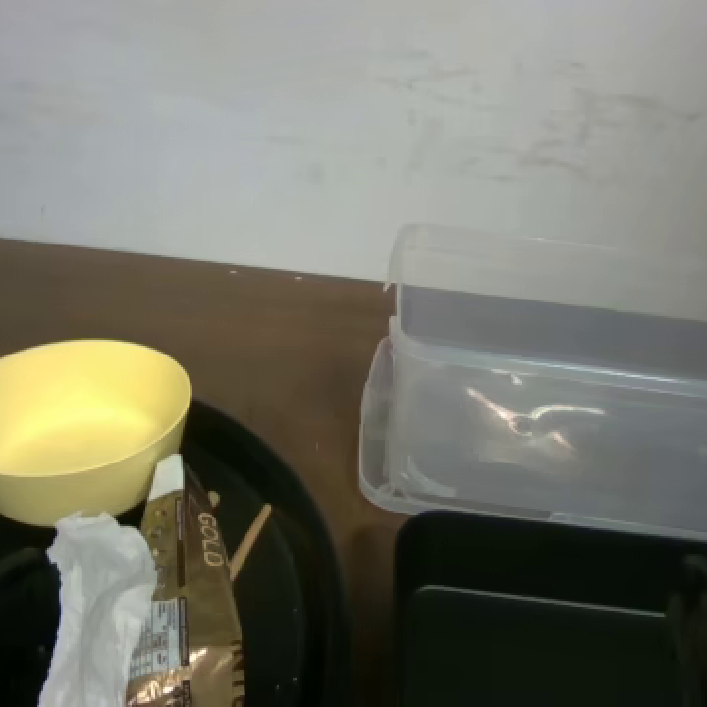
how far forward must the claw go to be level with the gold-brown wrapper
Along where the gripper points, the separation between its tips and the gold-brown wrapper is 86 millimetres.
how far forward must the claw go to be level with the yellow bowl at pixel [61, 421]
Along where the gripper points, the separation between its tips and the yellow bowl is 247 millimetres.
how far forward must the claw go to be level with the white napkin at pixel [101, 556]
Along where the gripper points, the separation between its tips and the white napkin is 99 millimetres.
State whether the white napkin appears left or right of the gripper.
The side of the gripper that the white napkin is on is the left.
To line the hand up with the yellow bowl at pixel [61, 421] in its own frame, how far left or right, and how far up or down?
To line the gripper up with the yellow bowl at pixel [61, 421] in its own frame, it should move 175 millimetres to the left and 120 millimetres down.
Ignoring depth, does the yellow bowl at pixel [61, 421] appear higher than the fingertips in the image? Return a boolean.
True.
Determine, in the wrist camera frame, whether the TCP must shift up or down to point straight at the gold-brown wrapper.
In the wrist camera frame, the gripper points at the gold-brown wrapper by going down.
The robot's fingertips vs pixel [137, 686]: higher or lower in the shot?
In the shot, the robot's fingertips appear higher than pixel [137, 686].
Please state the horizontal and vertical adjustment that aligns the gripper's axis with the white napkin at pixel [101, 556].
The sideways and vertical offset from the gripper's axis to the white napkin at pixel [101, 556] is 90 millimetres to the left and 85 millimetres down.
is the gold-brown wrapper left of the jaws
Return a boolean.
True
